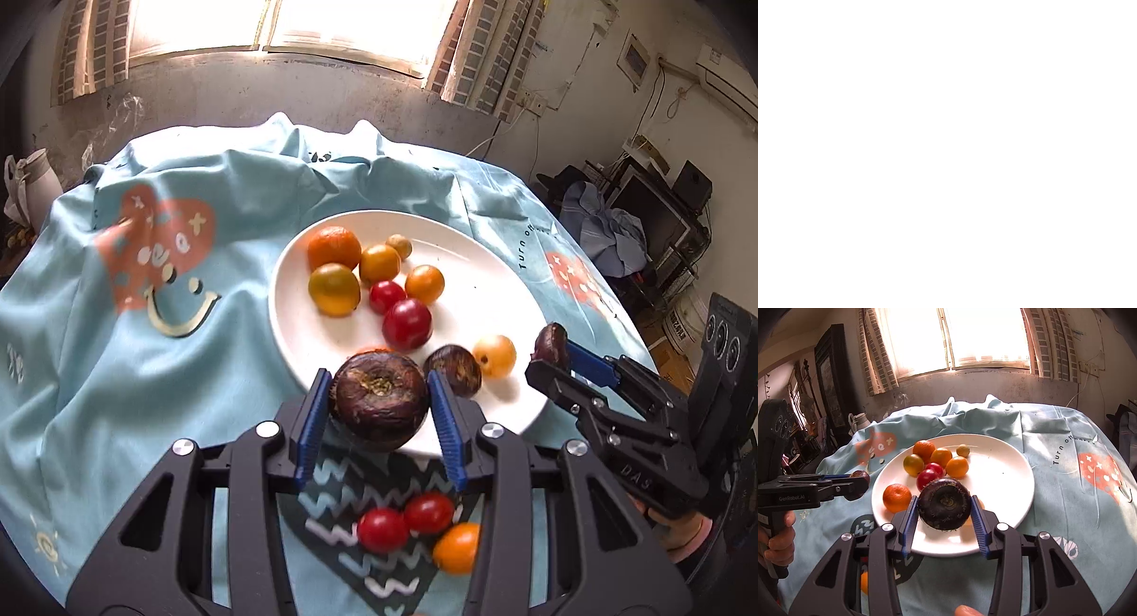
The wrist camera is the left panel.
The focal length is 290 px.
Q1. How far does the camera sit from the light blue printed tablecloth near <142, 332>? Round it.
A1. Close to 16 centimetres.

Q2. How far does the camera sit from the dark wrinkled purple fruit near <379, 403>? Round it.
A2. Close to 10 centimetres.

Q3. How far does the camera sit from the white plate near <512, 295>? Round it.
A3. Close to 29 centimetres.

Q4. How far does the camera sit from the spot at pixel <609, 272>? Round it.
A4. Close to 79 centimetres.

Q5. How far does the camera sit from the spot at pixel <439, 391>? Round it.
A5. Close to 10 centimetres.

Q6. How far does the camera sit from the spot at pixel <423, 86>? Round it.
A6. Close to 73 centimetres.

